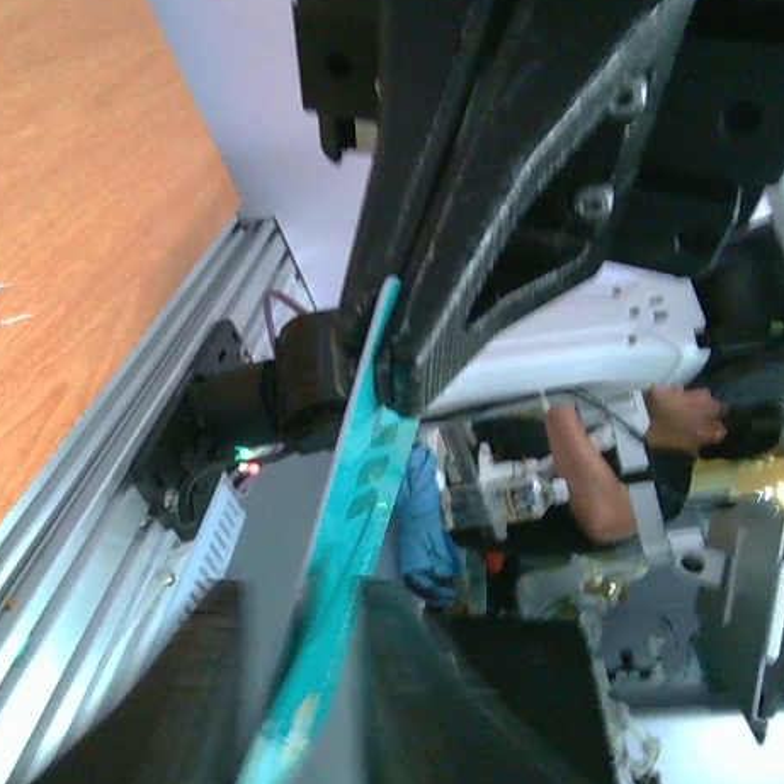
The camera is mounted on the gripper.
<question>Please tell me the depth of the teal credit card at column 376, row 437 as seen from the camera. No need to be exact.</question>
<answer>98 millimeters.</answer>
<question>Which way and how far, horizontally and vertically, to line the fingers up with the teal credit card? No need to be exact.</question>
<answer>Right: 11 millimeters and up: 21 millimeters.</answer>
